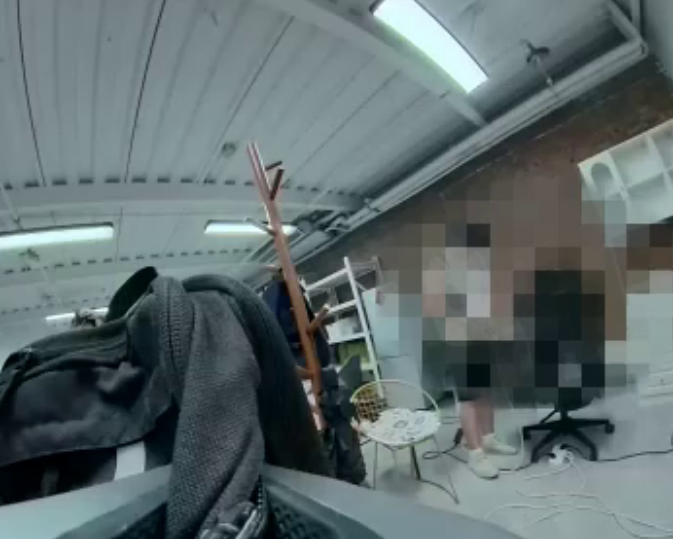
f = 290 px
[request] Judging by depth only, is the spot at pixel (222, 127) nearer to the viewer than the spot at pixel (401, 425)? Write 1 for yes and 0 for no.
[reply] 0
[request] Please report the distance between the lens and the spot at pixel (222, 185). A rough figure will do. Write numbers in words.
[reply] Two hundred eighty-six centimetres.
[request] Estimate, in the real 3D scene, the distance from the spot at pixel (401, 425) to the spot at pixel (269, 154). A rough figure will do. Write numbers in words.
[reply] Two hundred forty-nine centimetres.
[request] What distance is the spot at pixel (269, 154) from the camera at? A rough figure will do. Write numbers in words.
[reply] Two hundred seventy-four centimetres.
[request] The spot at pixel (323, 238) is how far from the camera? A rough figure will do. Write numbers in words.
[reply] Four hundred sixty-one centimetres.
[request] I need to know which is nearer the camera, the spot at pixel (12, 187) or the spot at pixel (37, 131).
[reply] The spot at pixel (37, 131).
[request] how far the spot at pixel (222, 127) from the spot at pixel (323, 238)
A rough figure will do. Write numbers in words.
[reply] Two hundred sixty-two centimetres.
